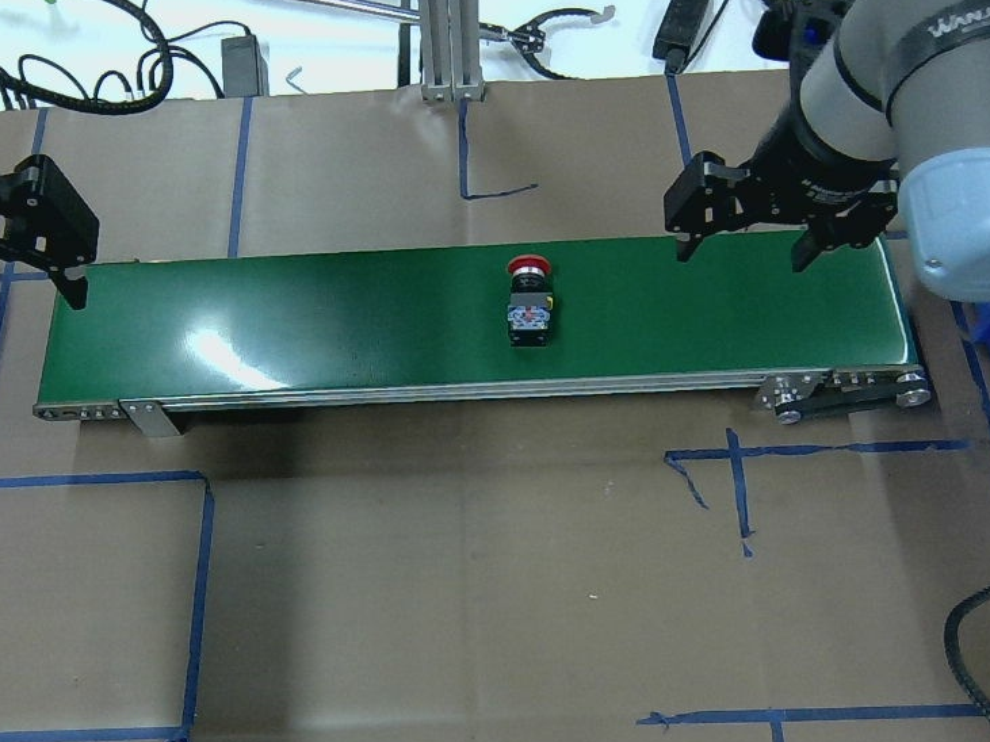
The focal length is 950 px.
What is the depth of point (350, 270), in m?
0.900
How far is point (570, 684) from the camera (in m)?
0.795
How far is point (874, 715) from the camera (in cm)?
77.1
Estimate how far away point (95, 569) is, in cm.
86.2
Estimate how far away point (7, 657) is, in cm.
83.2
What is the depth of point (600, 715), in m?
0.785
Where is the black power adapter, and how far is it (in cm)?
(244, 64), 120.9 cm
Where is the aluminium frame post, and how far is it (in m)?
(448, 22), 0.974 m
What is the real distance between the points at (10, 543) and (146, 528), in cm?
12.8
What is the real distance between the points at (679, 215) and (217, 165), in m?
0.600
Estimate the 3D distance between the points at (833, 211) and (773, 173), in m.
0.045
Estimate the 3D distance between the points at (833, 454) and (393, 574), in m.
0.418
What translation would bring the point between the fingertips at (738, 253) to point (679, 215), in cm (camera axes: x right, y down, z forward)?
-6.2, -1.0, -6.9
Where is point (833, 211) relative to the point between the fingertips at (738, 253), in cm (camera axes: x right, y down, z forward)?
2.1, 0.3, -12.4
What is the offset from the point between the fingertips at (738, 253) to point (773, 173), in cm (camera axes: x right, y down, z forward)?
-1.8, -1.9, -13.0
